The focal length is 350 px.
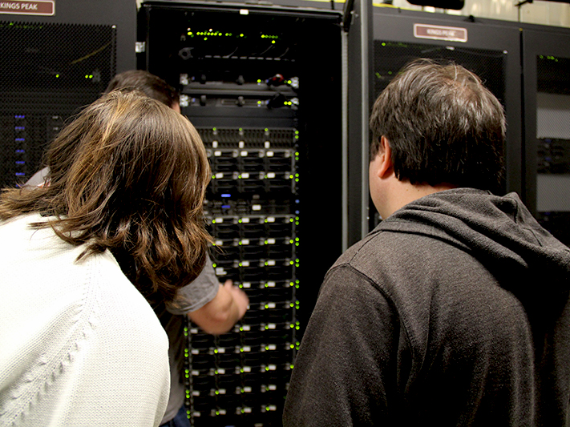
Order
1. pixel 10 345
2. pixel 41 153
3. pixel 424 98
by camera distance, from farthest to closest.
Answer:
1. pixel 41 153
2. pixel 424 98
3. pixel 10 345

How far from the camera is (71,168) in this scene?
0.67m

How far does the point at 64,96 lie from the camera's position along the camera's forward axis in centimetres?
139

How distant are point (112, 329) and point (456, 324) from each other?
60cm

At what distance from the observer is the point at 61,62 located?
1.37 metres

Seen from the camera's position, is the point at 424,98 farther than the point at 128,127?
Yes

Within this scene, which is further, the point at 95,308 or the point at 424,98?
the point at 424,98

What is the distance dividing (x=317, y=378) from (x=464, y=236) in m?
0.41

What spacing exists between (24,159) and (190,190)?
1.07 m

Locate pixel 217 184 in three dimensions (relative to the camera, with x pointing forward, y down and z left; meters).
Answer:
(1.75, -0.15, 0.34)

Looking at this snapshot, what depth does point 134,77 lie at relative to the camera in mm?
1279

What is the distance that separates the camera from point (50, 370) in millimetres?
487

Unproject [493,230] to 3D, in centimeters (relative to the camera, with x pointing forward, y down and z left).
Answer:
(68, 3, -41)

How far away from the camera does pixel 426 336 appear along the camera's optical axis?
0.65m

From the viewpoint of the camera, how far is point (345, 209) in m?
1.28

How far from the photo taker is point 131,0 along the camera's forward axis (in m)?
1.39

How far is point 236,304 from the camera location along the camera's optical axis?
4.81ft

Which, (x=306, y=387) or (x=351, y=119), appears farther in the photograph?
(x=351, y=119)

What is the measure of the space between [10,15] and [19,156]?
546 millimetres

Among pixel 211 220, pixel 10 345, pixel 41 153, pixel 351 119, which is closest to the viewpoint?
pixel 10 345

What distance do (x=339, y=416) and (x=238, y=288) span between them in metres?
1.06

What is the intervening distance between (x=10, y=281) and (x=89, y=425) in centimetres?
24

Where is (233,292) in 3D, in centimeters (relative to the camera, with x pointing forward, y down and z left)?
(153, 35, 23)
